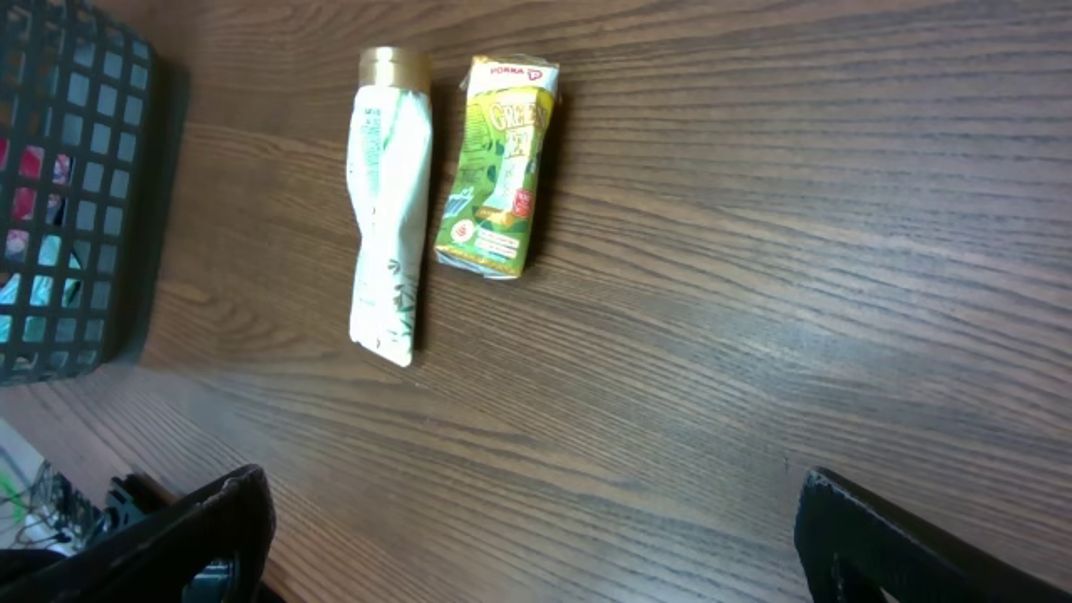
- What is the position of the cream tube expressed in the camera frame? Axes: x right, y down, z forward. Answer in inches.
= (-3.8, -3.9, 14.4)
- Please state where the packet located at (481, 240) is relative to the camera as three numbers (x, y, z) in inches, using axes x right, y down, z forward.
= (-1.2, -1.4, 12.8)
